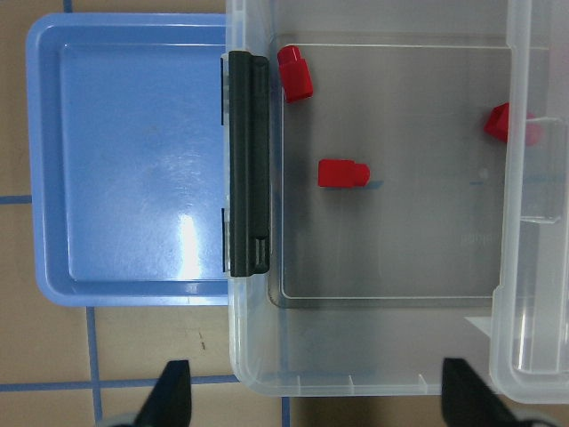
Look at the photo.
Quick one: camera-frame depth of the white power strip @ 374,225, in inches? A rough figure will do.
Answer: white power strip not visible
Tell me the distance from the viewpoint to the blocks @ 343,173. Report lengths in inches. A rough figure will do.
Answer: 18
